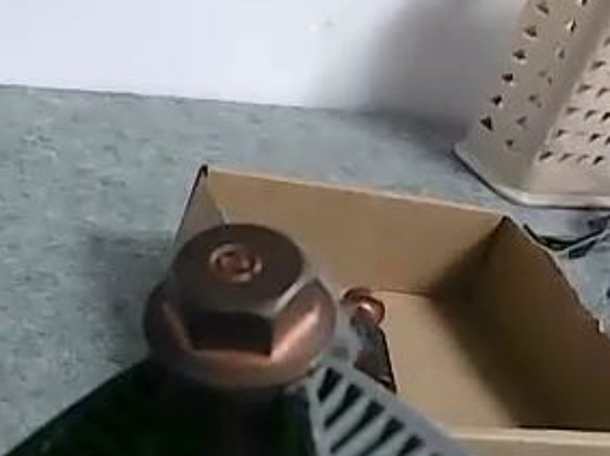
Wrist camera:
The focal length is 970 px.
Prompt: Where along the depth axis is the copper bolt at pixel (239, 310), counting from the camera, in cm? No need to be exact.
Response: 11 centimeters

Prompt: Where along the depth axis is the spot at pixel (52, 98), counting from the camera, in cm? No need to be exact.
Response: 50 centimeters

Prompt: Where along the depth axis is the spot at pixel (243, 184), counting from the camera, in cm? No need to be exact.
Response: 39 centimeters

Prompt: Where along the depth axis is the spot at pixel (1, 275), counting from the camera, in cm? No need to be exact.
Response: 36 centimeters

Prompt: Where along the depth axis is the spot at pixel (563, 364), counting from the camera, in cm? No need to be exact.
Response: 41 centimeters

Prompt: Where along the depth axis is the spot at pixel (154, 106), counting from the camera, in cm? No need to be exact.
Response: 54 centimeters

